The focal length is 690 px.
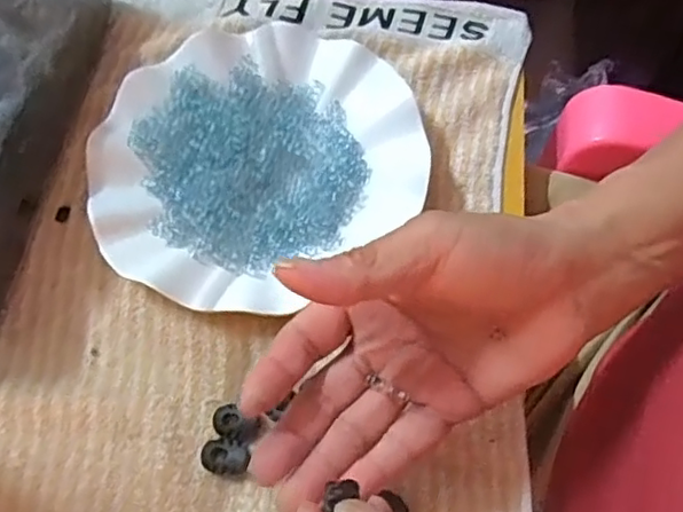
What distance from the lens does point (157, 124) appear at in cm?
40.8

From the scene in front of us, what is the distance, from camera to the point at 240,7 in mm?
473

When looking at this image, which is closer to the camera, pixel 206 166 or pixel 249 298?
pixel 249 298

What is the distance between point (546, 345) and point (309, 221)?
0.157 m

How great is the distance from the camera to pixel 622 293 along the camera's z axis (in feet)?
0.956

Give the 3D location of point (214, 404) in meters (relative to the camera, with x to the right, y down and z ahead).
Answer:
(-0.063, 0.076, 0.355)

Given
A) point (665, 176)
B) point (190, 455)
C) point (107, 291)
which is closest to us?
point (665, 176)

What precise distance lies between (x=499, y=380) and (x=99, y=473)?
19.8 centimetres

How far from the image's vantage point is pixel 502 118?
42.7cm

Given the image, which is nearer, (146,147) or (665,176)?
(665,176)

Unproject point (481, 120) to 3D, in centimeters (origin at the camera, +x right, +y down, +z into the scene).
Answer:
(8.9, -8.4, 43.0)

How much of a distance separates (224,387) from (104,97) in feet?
0.643

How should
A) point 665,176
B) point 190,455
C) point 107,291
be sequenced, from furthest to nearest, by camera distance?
1. point 107,291
2. point 190,455
3. point 665,176

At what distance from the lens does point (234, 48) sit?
1.415 feet

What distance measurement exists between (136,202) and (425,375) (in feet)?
0.632

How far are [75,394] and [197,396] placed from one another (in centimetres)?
6.1

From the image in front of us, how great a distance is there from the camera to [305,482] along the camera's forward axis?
279mm

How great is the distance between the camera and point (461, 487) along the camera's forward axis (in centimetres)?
33.2

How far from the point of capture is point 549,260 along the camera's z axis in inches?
10.66

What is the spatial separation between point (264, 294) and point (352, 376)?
0.269ft

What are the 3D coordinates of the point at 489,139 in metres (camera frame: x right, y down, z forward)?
(0.093, -0.072, 0.423)

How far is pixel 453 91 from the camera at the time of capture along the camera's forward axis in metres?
0.441

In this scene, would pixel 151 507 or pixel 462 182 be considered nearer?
pixel 151 507
